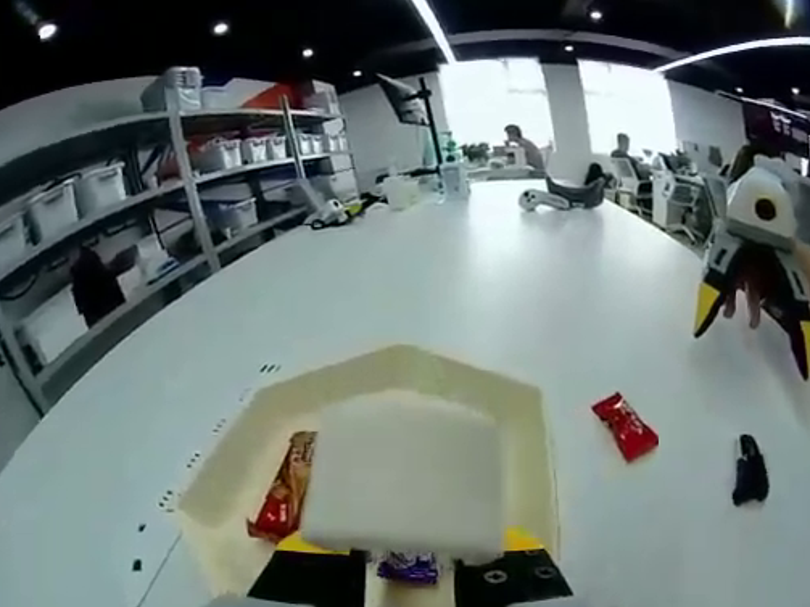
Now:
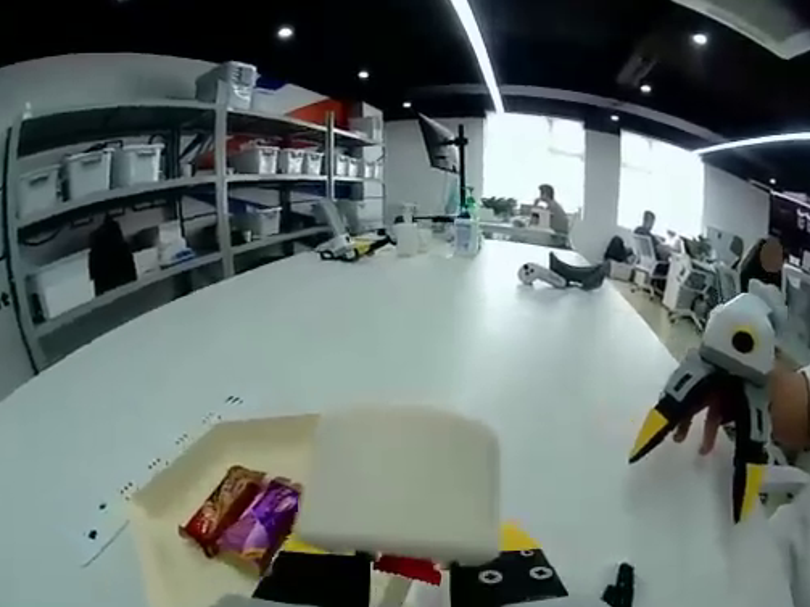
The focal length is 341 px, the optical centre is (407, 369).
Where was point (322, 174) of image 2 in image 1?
[289, 157]
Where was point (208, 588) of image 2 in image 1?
hidden
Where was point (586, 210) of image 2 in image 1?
[558, 142]
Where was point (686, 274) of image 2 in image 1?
[671, 189]
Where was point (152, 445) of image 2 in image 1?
[185, 441]
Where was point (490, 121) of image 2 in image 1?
[444, 73]
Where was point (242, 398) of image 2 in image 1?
[277, 364]
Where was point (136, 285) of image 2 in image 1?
[126, 307]
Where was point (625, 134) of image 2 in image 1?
[582, 63]
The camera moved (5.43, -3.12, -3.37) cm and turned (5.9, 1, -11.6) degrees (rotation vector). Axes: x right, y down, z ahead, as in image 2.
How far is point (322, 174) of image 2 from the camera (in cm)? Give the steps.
Same point in image 1: (289, 157)
Lens distortion: too large to triangulate
Depth ≈ 290.5 cm
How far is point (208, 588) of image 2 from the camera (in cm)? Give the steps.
Same point in image 1: hidden, so can't triangulate
Depth ≈ 15.4 cm
